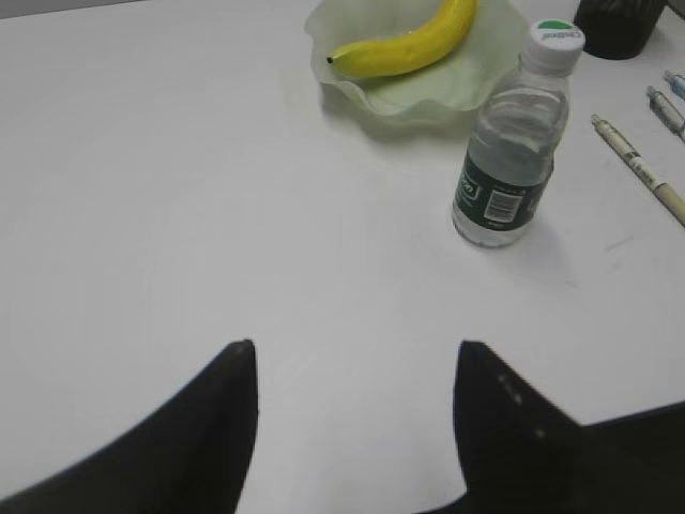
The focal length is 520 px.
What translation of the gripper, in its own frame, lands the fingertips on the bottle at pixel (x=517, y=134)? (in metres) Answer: 0.104m to the right, 0.015m up, 0.227m forward.
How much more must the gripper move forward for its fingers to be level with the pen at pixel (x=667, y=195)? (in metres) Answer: 0.319m.
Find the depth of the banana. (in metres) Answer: 0.512m.
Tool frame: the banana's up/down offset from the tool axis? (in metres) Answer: 0.056m up.
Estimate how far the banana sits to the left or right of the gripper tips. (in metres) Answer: 0.059m to the right.
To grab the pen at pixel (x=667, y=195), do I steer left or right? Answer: Right.
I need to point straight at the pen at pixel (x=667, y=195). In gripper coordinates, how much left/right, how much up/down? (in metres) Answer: 0.262m to the right, 0.051m down.
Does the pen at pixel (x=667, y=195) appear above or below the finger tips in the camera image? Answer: Above.
